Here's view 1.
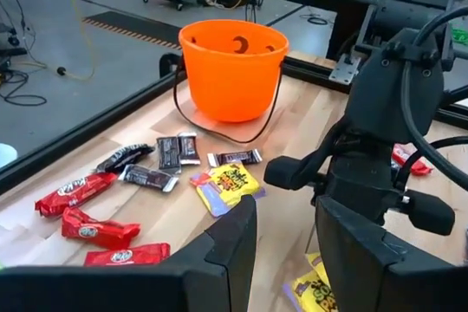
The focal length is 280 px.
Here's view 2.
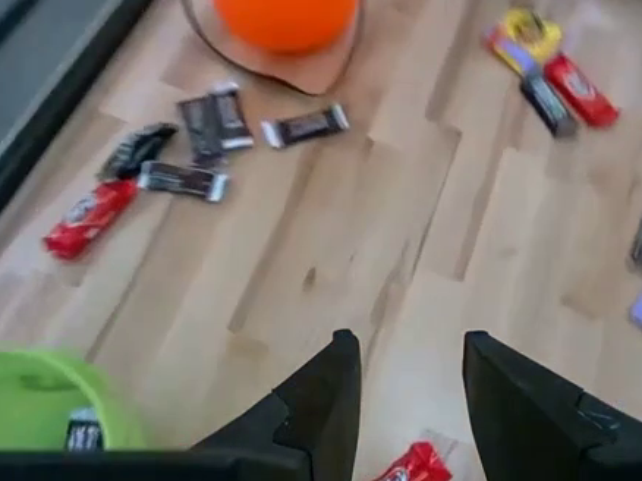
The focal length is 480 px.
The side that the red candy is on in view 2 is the left.
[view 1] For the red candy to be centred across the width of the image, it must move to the right.
